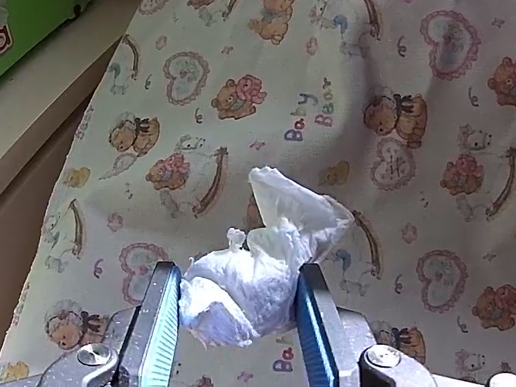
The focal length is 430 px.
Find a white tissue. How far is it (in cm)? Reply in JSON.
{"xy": [237, 295], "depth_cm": 11.3}
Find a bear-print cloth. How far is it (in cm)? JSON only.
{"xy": [472, 14], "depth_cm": 18.9}
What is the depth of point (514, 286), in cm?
20.7
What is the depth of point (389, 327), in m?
0.21
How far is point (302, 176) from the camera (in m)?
0.23
